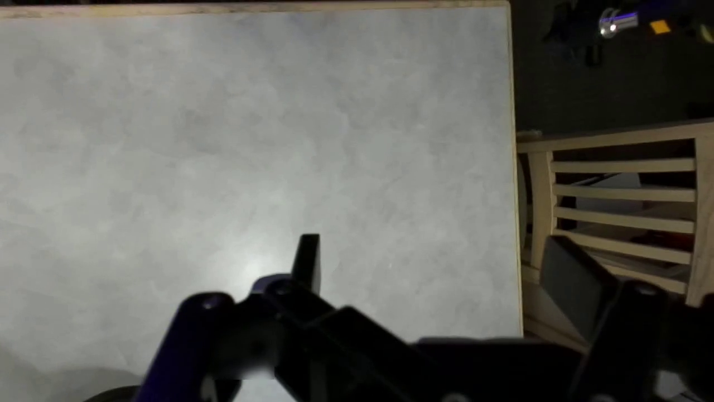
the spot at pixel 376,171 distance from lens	0.541 meters
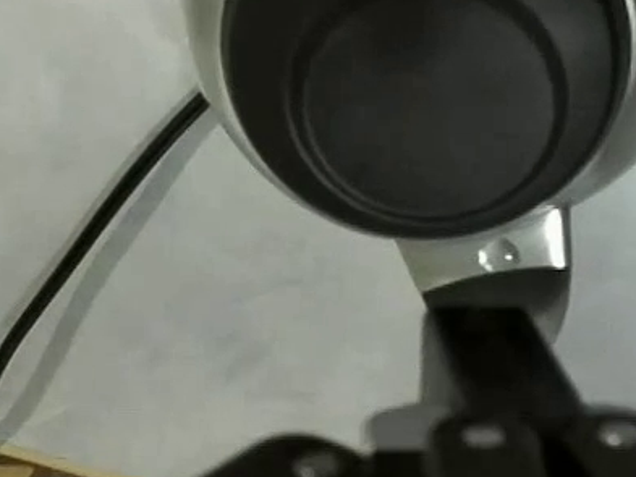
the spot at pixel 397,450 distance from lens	0.134 meters
